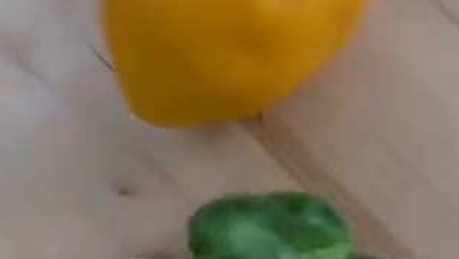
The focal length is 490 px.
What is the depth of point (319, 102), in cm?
12.7
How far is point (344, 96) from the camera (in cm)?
12.7
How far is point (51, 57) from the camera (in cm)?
13.1
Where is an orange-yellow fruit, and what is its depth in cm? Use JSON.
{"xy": [226, 11], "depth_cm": 8.3}
